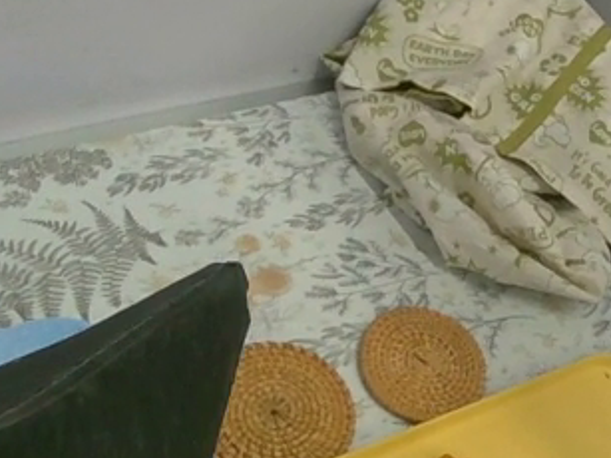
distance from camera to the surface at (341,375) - 62.5 cm
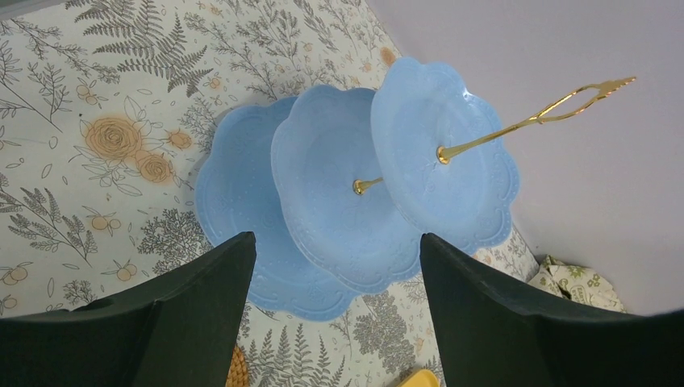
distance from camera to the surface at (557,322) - 5.6 cm
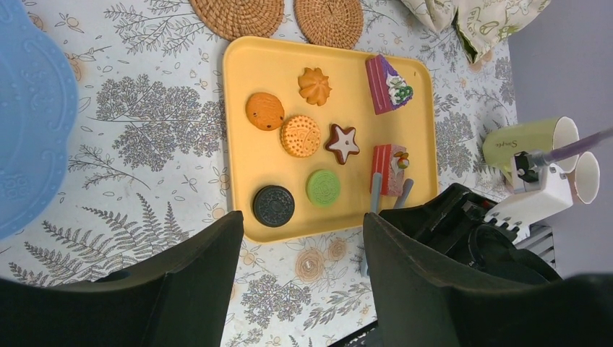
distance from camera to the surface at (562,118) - 44.5 cm
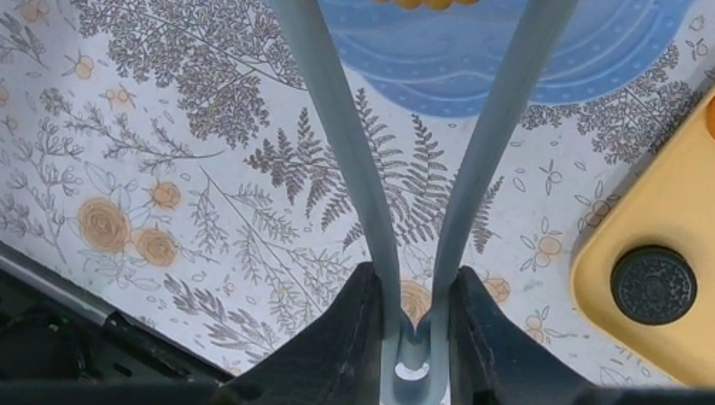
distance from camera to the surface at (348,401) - 7.1 cm
